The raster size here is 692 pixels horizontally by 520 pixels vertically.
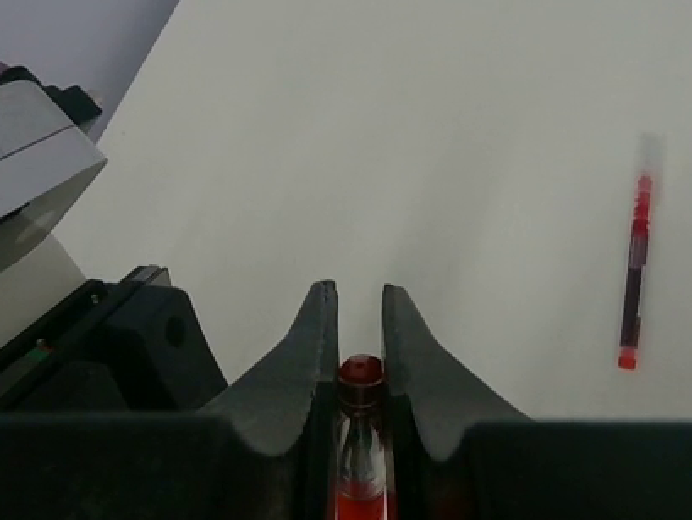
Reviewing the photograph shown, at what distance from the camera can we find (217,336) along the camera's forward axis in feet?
1.638

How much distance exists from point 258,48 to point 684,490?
597 mm

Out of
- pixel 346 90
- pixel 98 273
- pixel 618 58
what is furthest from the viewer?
pixel 98 273

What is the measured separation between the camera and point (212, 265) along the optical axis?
0.525 m

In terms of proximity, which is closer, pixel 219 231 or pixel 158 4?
pixel 219 231

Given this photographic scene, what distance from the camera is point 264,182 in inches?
20.81

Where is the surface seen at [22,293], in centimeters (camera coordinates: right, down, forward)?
(-7.3, 0.7, 15.2)

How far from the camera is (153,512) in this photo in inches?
1.31

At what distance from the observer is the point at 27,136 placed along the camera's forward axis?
12.4 cm

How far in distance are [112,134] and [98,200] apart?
2.80 inches

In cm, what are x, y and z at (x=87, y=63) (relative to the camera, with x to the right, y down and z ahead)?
(-25.5, -19.4, 64.9)

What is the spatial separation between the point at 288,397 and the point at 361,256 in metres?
0.376

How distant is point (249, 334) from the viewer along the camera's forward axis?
1.595 feet

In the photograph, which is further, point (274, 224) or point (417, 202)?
point (274, 224)

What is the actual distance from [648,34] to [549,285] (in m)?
0.180

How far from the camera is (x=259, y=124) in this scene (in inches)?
21.75

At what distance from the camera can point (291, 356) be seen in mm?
103

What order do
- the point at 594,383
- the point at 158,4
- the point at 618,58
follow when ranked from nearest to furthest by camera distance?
the point at 594,383 < the point at 618,58 < the point at 158,4

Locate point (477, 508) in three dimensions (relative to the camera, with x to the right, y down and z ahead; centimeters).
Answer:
(0.9, 1.6, 4.4)

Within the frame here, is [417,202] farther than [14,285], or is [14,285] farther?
[417,202]

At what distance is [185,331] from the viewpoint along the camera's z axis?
17.3cm

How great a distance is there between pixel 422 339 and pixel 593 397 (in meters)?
0.286

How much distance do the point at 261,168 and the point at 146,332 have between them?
38.7cm
